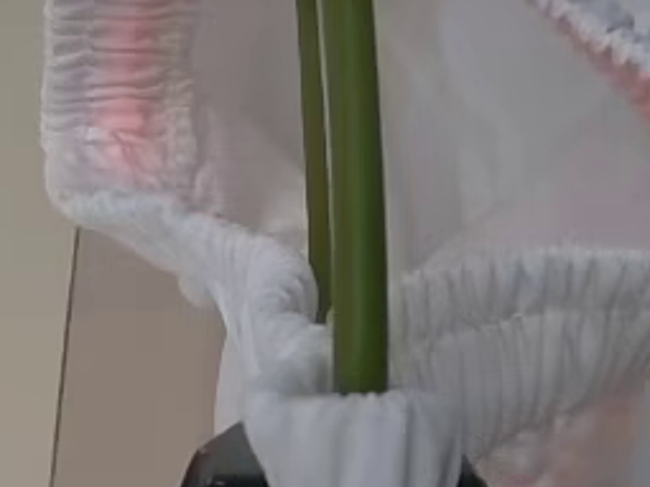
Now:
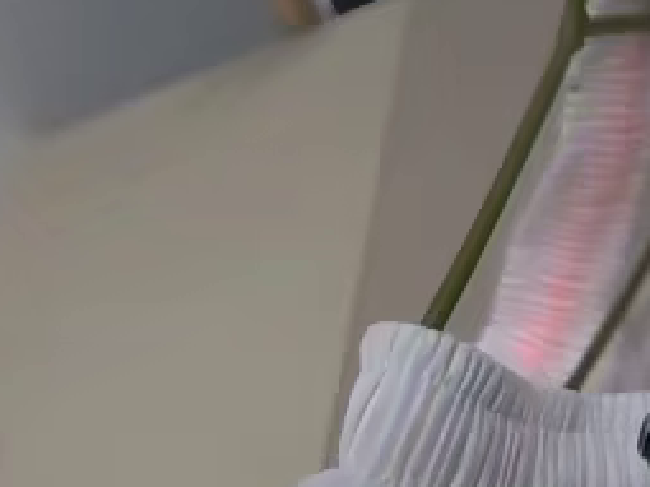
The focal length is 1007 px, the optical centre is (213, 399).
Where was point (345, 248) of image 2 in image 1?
out of view
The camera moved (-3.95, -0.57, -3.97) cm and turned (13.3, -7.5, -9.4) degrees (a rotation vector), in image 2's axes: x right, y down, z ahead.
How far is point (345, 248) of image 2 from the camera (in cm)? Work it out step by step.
Same point in image 1: out of view, so can't triangulate
Depth by eye ≈ 52.4 cm
